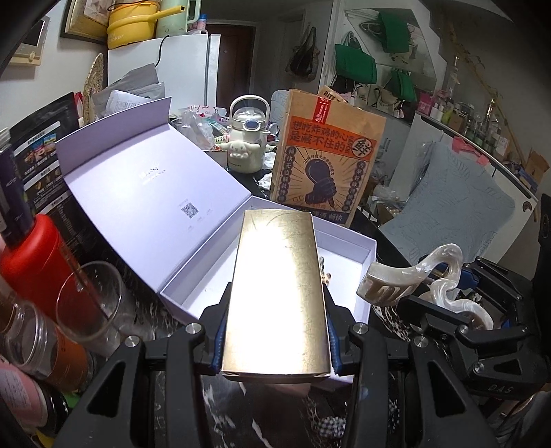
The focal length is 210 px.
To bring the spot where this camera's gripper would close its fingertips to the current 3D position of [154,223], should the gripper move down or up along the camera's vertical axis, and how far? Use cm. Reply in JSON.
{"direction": "up", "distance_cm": 4.7}

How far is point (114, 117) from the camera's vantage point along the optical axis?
20.5 centimetres

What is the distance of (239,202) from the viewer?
0.327m

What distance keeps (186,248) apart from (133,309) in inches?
3.96

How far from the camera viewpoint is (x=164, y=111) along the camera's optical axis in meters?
0.296

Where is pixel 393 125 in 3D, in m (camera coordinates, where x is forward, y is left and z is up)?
(1.719, -1.217, 1.105)

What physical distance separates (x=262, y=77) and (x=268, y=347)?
11.673 feet

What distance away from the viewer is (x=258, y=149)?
0.451 metres

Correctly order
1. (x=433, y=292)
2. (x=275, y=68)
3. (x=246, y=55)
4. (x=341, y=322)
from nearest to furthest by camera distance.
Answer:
(x=341, y=322) < (x=433, y=292) < (x=275, y=68) < (x=246, y=55)

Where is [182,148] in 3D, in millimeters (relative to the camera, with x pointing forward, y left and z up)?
(312, 155, 142)

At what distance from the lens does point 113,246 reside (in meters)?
0.186

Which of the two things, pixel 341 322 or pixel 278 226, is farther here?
pixel 278 226

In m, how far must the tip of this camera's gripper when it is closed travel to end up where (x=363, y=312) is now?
0.155

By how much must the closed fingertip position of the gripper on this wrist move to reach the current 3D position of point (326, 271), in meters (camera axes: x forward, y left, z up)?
(0.189, -0.080, -0.024)

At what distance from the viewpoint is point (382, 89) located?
170.1 centimetres

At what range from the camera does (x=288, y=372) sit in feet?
0.225

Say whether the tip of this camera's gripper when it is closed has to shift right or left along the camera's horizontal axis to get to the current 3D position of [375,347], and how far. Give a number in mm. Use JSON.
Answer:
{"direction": "right", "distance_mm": 37}

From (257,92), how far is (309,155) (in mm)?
3409

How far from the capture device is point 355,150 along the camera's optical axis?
28.6cm

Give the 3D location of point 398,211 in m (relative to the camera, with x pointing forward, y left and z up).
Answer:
(1.443, -0.967, 0.174)

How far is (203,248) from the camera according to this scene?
261mm

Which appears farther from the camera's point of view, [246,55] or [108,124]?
[246,55]

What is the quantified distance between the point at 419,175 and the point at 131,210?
174.0cm

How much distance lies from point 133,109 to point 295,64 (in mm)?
2112

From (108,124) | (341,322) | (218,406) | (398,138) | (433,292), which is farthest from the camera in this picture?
(398,138)

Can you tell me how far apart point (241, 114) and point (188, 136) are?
135 millimetres

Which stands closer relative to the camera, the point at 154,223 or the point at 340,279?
the point at 154,223
